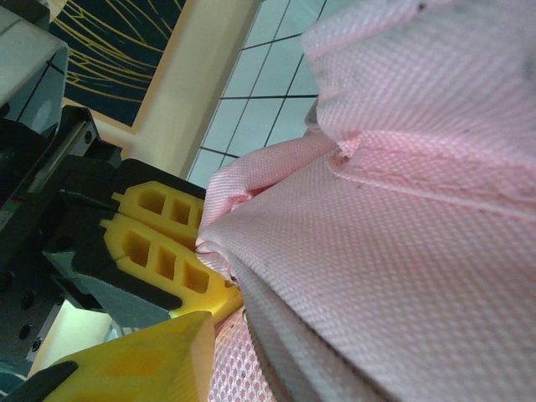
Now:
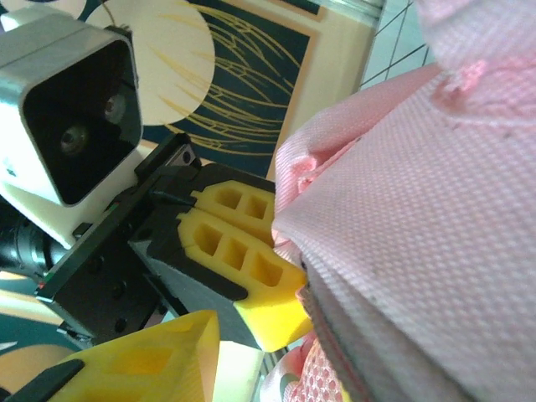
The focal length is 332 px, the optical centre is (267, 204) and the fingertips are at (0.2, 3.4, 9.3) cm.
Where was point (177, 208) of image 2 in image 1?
[99, 212]
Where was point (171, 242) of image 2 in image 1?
[100, 254]
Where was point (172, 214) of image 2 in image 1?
[94, 220]
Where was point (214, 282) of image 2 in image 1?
[151, 294]
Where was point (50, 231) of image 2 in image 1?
out of view
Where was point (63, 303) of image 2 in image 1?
out of view
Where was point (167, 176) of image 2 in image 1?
[80, 172]
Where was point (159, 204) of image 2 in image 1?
[72, 205]
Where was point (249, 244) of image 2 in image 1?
[177, 252]
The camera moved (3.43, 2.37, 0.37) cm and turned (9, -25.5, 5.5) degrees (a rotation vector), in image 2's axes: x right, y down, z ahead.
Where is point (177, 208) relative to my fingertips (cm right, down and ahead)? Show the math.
In image 1: (99, 212)
Lens distortion: small
Without the rotation = (99, 212) rotated by (-9, 25.5, -5.5) degrees = (262, 270)
Parallax in x = 262 - 177 = 85 px
Pixels from centre = 262 - 267 = -5 px
Depth = (focal length · move right - pixels from centre · move ahead) / parallax = (332 · 3.43 - (-5) · 0.37) / 85 = (1138.76 - (-1.85)) / 85 = 1140.61 / 85 = 13.4 cm
Right of the camera = (x - centre x) · depth / focal length = (177 - 267) · 13.4 / 332 = -3.6 cm
Down from the camera = (y - centre y) · depth / focal length = (208 - 204) · 13.4 / 332 = 0.2 cm
From the fingertips = (right, down, depth) - fingertips = (-3.6, 0.2, 13.4) - (0.2, 3.4, 9.3) = (-3.8, -3.2, 4.1) cm
Is that point where the fingertips would close? no
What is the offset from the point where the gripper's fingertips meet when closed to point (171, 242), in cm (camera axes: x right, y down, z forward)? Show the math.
In image 1: (100, 254)
Lens distortion: small
Without the rotation = (100, 254) rotated by (-9, 25.5, -5.5) degrees = (265, 309)
Parallax in x = 265 - 171 = 94 px
Pixels from centre = 265 - 267 = -2 px
Depth = (focal length · move right - pixels from centre · move ahead) / parallax = (332 · 3.43 - (-2) · 0.37) / 94 = (1138.76 - (-0.74)) / 94 = 1139.5 / 94 = 12.1 cm
Right of the camera = (x - centre x) · depth / focal length = (171 - 267) · 12.1 / 332 = -3.5 cm
Down from the camera = (y - centre y) · depth / focal length = (242 - 204) · 12.1 / 332 = 1.4 cm
From the fingertips = (right, down, depth) - fingertips = (-3.5, 1.4, 12.1) - (0.2, 3.4, 9.3) = (-3.7, -2.0, 2.8) cm
Is that point where the fingertips would close? no
